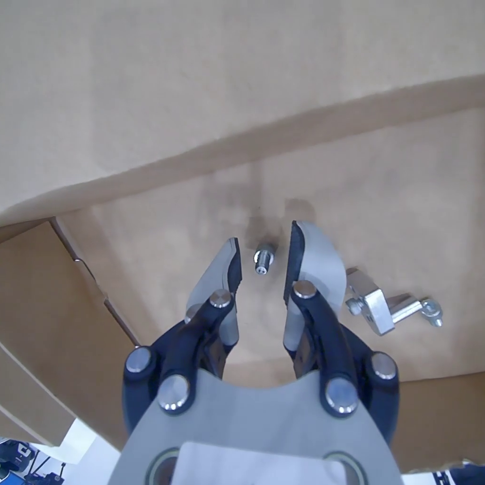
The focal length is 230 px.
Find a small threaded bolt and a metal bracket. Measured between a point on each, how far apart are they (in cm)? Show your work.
Small threaded bolt: at (263, 261), depth ≈ 13.2 cm
Metal bracket: at (377, 307), depth ≈ 12.4 cm
Gap across the image ≈ 6.6 cm
Depth gap = 13.2 - 12.4 = 0.8 cm
Total distance = √(gap across the image² + depth gap²) = √(6.6² + 0.8²) = 6.6 cm
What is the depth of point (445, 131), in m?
0.102
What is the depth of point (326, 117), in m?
0.056
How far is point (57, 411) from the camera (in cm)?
19.8
